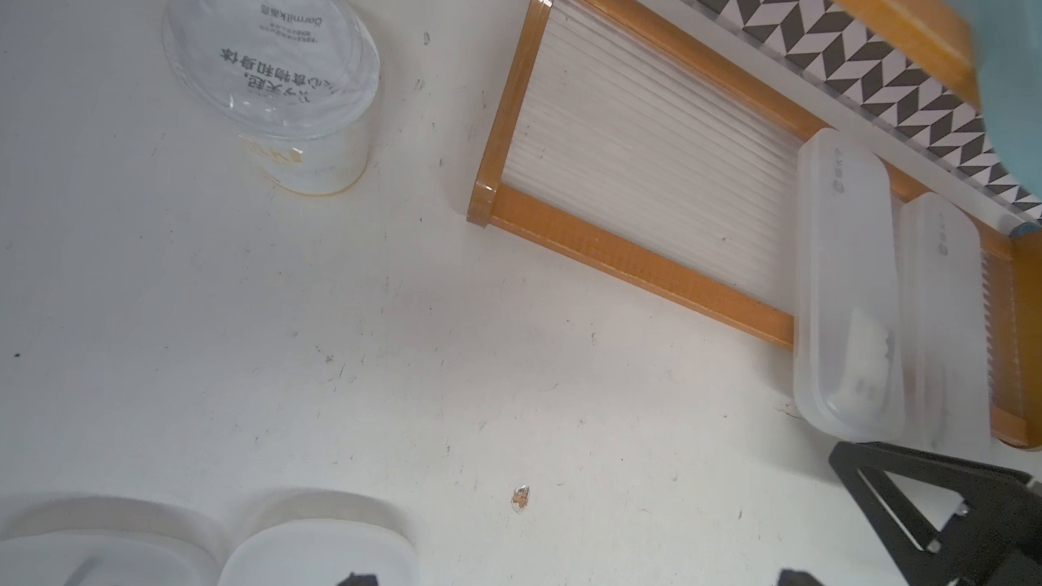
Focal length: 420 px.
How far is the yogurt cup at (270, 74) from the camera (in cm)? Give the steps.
Physical span ~ 6.6 cm
Endpoints: (226, 116), (346, 4)
Span in the image = sqrt((346 - 226)**2 + (116 - 4)**2) = 164 px
Depth = focal length * physical span / span in the image = 420 * 6.6 / 164 = 16.9 cm
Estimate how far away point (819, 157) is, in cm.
31.8
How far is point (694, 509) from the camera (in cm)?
26.2
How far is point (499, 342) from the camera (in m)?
0.238
